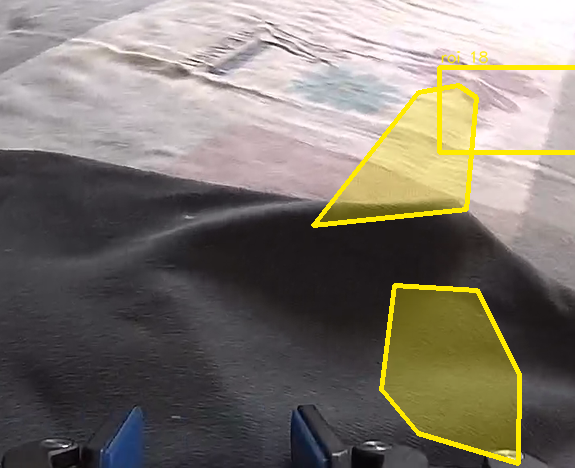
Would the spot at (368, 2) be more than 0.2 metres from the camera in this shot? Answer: Yes.
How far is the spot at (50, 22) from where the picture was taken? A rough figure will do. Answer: Around 0.46 metres.
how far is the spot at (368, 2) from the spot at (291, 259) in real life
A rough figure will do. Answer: Around 0.40 metres.
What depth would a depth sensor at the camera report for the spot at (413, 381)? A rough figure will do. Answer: Around 0.20 metres.
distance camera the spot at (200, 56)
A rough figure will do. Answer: Around 0.42 metres.
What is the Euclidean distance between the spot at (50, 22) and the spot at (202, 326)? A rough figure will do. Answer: Around 0.38 metres.
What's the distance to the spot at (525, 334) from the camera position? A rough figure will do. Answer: Around 0.21 metres.
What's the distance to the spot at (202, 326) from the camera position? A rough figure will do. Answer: Around 0.20 metres.
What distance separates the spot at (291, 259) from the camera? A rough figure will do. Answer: Around 0.23 metres.
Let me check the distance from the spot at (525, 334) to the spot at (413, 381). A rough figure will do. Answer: Around 0.05 metres.
